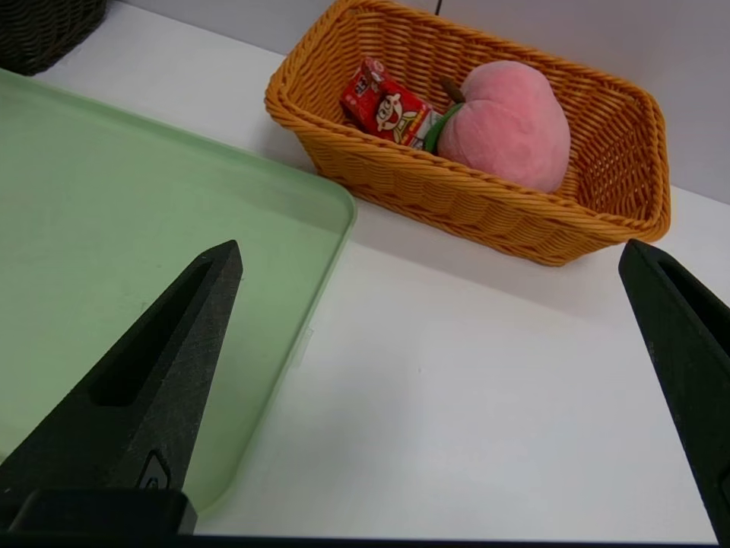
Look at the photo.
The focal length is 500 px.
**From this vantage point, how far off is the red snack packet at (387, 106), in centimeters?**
40.3cm.

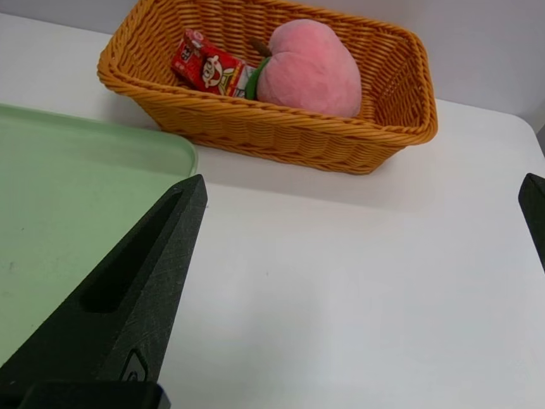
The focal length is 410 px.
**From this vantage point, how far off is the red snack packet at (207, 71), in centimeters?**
41.8cm.

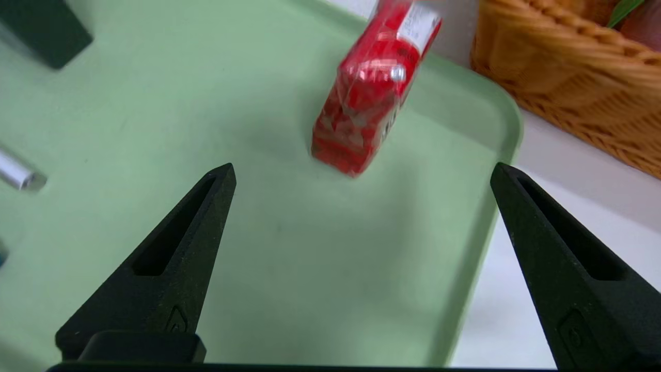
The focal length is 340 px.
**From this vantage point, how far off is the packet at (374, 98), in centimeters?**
12.3cm.

